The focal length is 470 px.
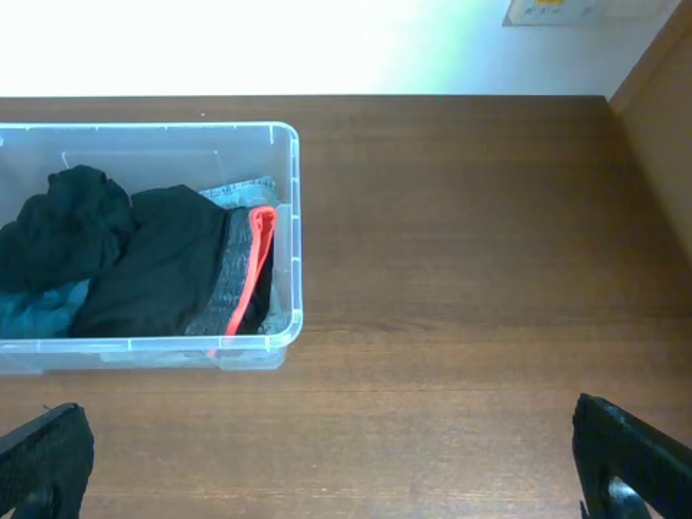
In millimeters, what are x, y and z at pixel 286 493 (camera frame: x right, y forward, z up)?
(-62, 474, -240)

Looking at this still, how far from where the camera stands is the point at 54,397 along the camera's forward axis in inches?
19.57

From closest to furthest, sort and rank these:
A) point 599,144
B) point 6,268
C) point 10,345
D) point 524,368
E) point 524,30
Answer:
point 10,345 → point 6,268 → point 524,368 → point 524,30 → point 599,144

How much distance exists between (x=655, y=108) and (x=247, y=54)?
0.650m

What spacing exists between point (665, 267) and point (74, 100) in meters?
0.925

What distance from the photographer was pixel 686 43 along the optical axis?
0.716 meters

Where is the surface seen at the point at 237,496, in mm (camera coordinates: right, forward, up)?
(-111, 468, -241)

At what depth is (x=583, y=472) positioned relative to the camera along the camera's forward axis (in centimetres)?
8.6

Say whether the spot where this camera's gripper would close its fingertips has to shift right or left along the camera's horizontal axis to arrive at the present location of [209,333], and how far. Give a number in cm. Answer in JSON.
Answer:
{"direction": "left", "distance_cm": 13.1}

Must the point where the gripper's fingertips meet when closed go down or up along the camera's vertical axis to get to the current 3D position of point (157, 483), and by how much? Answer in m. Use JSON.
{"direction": "down", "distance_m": 0.196}

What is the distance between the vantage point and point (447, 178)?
71.5 cm

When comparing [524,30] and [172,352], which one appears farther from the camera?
[524,30]

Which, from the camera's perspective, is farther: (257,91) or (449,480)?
(257,91)

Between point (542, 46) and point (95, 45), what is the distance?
2.247ft

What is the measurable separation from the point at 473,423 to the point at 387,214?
11.63 inches

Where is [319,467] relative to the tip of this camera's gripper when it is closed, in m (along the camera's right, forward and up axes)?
(-0.022, 0.396, -0.184)

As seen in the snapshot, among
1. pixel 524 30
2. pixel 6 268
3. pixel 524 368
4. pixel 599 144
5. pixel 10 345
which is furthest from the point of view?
pixel 599 144

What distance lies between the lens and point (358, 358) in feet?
1.826

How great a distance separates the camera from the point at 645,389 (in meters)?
0.574

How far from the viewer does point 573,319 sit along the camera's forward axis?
24.14 inches

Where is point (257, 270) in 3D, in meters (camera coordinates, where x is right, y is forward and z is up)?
(-0.095, 0.496, -0.011)

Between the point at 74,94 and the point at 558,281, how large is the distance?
0.794m

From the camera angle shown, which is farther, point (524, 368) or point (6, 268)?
point (524, 368)

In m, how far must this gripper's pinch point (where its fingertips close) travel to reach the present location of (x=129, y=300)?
0.434

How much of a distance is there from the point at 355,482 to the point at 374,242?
299 millimetres

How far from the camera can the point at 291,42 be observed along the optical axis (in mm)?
699

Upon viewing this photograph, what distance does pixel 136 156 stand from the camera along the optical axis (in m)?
0.561
